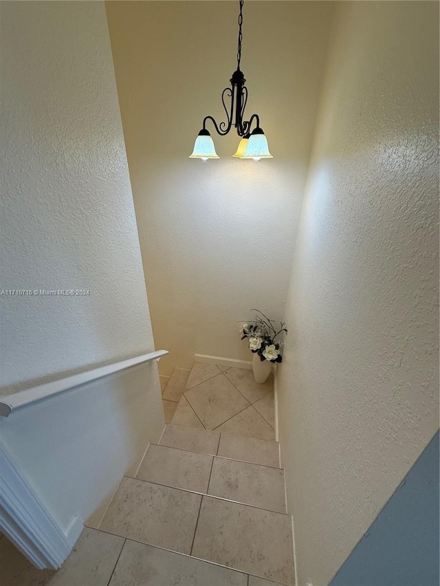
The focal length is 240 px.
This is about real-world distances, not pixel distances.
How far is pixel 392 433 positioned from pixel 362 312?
31 centimetres

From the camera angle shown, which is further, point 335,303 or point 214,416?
point 214,416

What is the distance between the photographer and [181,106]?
6.05 feet

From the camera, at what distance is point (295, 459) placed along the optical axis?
129 cm

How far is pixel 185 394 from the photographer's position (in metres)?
2.52

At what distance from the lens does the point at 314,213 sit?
150 centimetres

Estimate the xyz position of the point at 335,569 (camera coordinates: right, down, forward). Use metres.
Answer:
(0.32, 0.77, 0.67)

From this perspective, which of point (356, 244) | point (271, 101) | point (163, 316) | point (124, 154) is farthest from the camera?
point (163, 316)

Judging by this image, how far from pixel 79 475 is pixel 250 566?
35.6 inches

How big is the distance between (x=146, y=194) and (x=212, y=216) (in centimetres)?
65

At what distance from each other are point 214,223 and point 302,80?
1172 mm

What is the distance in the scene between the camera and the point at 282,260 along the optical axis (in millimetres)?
2268

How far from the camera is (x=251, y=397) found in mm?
2496

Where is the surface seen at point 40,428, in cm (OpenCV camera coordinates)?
(-64, 49, 86)

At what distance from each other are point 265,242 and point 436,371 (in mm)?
1914

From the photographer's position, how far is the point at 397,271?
547 millimetres

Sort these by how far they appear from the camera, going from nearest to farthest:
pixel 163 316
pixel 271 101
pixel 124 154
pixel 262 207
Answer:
pixel 124 154, pixel 271 101, pixel 262 207, pixel 163 316

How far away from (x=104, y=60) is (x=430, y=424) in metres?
1.54

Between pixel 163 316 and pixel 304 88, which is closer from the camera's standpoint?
pixel 304 88

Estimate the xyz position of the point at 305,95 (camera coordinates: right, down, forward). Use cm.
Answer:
(60, -138, 168)

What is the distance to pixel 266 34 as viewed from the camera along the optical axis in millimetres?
1575

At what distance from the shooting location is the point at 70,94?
83 cm

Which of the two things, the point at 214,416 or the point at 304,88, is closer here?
the point at 304,88
